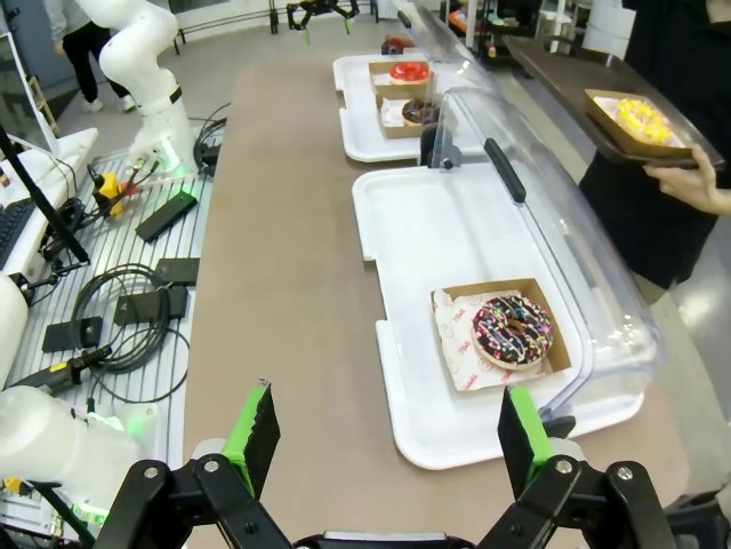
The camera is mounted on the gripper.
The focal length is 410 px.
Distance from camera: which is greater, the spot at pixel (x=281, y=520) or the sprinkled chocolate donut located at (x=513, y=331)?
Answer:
The more distant is the sprinkled chocolate donut located at (x=513, y=331).
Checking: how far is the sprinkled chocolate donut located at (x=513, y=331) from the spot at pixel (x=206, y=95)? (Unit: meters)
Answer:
2.921 meters or so.
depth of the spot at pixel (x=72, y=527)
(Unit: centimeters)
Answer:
I'd say 39.5 centimeters.
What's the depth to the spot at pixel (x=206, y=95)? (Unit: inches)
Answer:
103.9 inches, roughly.
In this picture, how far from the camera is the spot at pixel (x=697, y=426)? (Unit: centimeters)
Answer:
Estimated at 120.4 centimeters.
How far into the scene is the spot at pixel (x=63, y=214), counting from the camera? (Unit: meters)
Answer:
It's 0.830 meters away.
